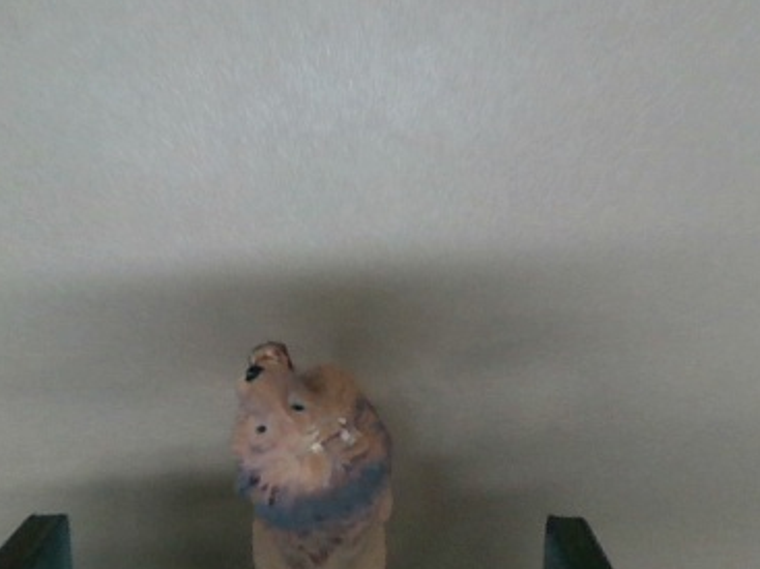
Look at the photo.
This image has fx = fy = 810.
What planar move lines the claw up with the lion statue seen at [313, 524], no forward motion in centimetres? right 0.1 centimetres; up 0.4 centimetres
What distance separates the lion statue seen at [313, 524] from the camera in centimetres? ~16.1 centimetres
